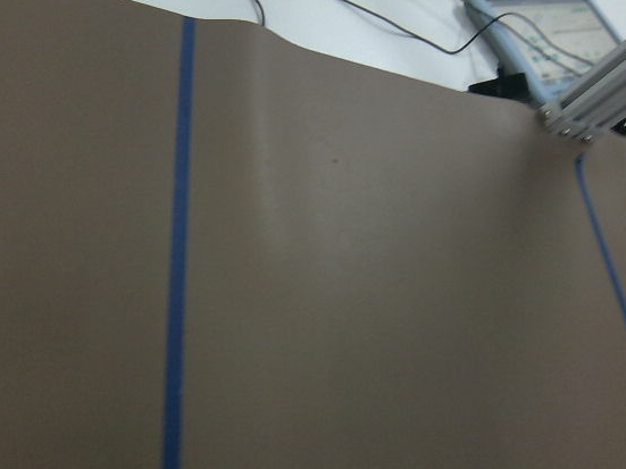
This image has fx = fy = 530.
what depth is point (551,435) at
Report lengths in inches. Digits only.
15.2

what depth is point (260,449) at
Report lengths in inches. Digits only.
12.0

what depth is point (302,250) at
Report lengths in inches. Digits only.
14.7

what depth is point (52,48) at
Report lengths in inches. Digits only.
14.3

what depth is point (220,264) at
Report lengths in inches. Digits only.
13.5

